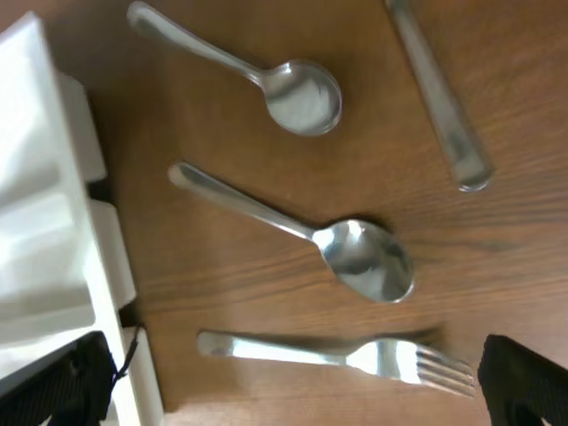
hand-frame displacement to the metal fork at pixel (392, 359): 5.8 cm to the right, 10.6 cm down, 10.2 cm forward
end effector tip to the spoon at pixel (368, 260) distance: 15.0 cm
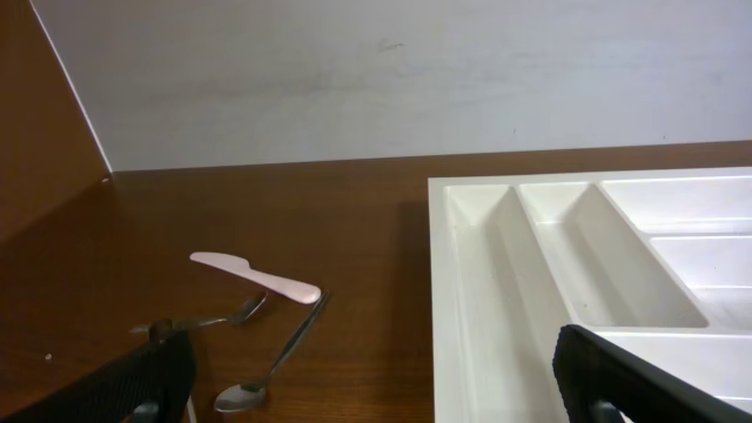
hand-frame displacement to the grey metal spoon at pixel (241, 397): 9.5 cm to the left, 16.3 cm down, 11.1 cm forward
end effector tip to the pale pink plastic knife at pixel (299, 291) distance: 27.8 cm
